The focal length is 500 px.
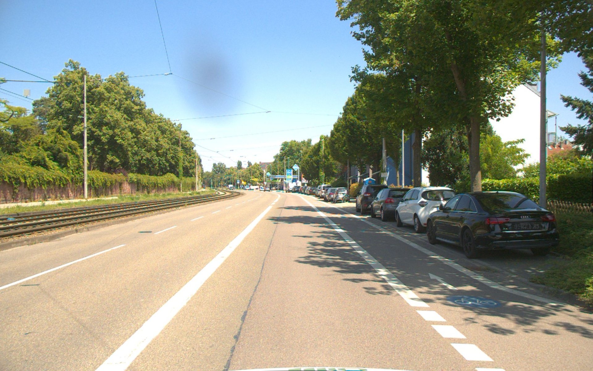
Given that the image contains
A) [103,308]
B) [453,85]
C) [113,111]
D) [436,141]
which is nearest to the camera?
[103,308]

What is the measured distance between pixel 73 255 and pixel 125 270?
3.15m

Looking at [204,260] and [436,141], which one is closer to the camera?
[204,260]

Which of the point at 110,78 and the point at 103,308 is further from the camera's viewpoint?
the point at 110,78

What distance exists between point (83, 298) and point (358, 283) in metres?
4.18

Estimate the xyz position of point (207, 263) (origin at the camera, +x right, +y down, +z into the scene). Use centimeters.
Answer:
(-185, 152, 984)

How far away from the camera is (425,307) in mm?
6717

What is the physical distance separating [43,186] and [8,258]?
105ft

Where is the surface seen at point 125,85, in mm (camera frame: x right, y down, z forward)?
(-27147, -14205, 76846)

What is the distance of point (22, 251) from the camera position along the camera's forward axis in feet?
42.3

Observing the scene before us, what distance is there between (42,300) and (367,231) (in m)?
13.0

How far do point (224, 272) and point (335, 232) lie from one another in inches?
344

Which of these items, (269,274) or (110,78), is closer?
(269,274)

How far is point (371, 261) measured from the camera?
10.8 metres

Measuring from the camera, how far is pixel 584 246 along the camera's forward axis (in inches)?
433

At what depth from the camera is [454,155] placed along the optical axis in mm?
33527

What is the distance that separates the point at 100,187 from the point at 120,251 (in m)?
46.0

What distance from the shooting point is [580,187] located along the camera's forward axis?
22195 millimetres

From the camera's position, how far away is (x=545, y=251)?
37.3ft

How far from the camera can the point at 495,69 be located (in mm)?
19407

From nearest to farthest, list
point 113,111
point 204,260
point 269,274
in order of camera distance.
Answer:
point 269,274
point 204,260
point 113,111

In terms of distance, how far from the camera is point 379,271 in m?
9.48

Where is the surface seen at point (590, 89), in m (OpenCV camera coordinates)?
(22.37, -6.88, 38.59)
